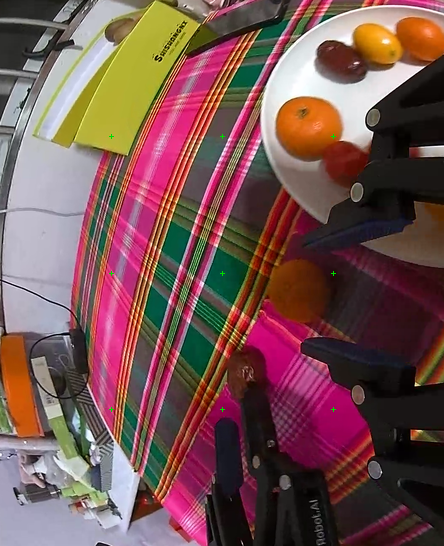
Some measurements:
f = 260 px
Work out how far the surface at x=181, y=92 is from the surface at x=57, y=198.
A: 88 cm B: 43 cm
B: 43 cm

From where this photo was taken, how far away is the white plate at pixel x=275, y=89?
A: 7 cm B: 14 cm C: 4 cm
B: 14 cm

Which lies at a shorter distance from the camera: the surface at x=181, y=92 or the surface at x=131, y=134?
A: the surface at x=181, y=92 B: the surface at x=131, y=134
A: the surface at x=181, y=92

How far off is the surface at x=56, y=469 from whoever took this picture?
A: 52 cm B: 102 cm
A: 52 cm

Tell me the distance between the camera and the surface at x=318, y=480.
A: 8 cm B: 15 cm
A: 8 cm

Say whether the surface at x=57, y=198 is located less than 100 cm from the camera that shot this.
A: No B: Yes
B: Yes

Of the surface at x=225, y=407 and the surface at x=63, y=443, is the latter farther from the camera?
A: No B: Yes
B: Yes

